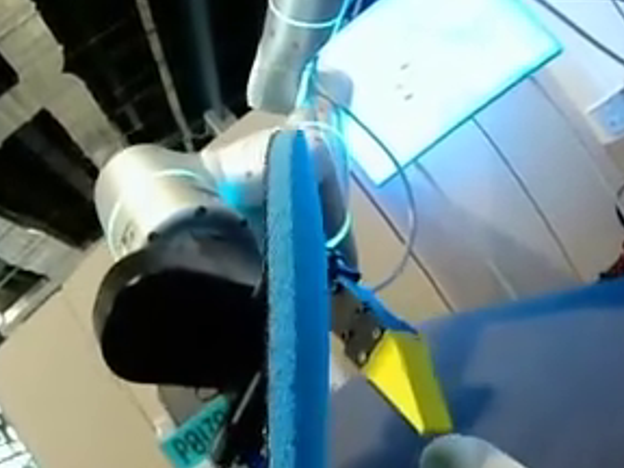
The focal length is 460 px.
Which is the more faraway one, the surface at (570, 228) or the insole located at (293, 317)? I'd go with the surface at (570, 228).
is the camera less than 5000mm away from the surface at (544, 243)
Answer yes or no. yes
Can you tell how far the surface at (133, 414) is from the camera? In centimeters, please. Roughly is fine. 216cm or so.
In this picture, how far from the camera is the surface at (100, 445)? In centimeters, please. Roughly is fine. Depth: 212cm.
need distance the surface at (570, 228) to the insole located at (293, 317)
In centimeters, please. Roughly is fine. I'd say 270cm.
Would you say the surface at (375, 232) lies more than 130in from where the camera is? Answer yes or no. no
